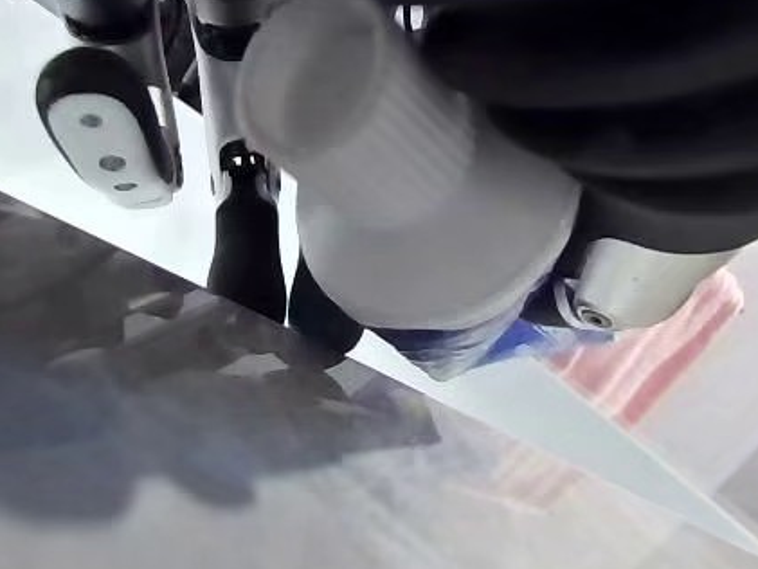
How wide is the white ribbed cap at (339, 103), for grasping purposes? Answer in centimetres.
Around 2.0 cm, I'd say.
